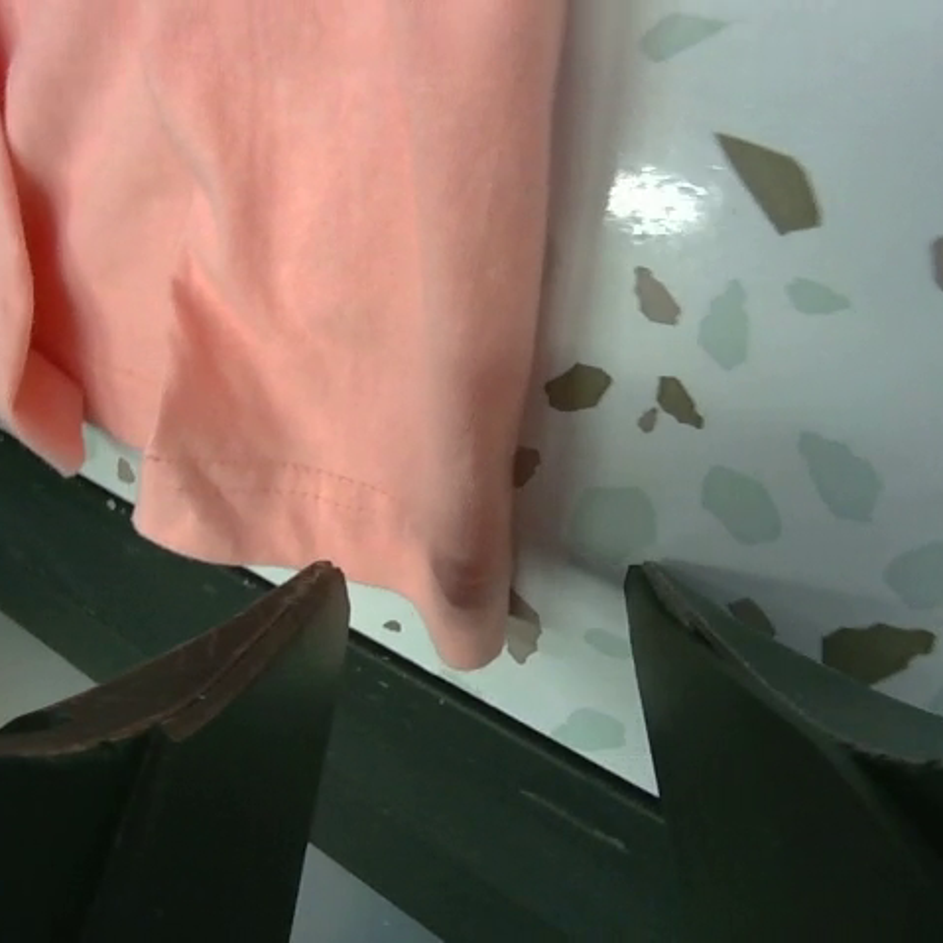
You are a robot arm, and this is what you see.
distance camera the salmon fabric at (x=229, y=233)
Use cm.

approximately 14.8cm

Estimate the left/right move needed to align the gripper with the salmon fabric. Use cm.

left 4.9cm

